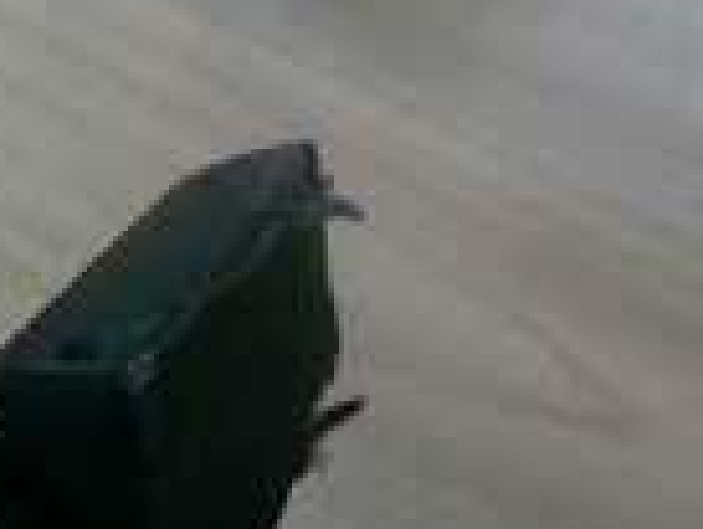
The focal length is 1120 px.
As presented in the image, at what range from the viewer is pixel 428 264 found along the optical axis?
13.4cm

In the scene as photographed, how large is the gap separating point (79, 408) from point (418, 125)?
0.07 m

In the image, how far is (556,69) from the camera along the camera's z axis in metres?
0.13

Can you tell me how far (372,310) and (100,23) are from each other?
52 millimetres

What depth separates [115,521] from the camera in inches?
2.88

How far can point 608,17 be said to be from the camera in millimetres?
129

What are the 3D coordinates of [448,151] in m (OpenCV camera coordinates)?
(0.012, -0.013, 0.134)

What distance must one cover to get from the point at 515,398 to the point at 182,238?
56 millimetres

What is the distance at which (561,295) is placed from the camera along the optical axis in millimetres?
128

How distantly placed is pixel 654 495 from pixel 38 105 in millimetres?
90

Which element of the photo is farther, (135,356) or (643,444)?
(643,444)

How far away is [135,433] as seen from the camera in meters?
0.07

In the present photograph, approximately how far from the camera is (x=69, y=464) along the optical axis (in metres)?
0.07

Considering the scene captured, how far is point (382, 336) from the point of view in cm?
13.5

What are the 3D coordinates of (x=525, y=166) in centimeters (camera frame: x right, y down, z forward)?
(2.0, -1.1, 13.1)

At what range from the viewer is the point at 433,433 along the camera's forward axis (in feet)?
0.43

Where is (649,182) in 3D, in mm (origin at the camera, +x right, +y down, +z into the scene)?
(34, -9, 126)
